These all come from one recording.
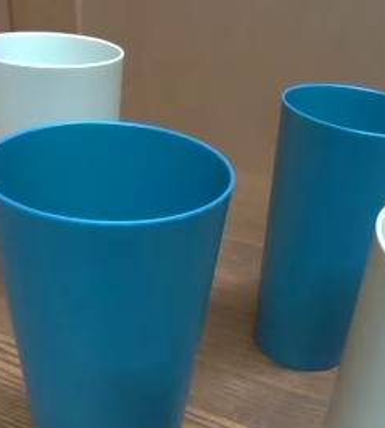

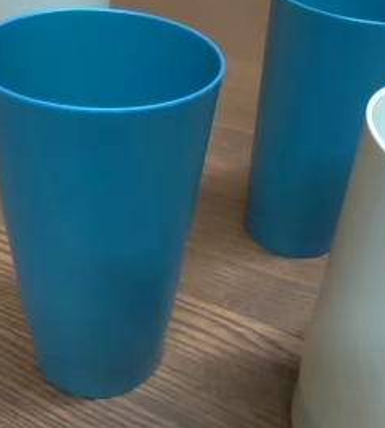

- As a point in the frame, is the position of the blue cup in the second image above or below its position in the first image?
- Above.
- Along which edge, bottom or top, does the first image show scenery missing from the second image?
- Top.
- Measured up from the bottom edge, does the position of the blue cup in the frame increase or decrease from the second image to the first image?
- Decrease.
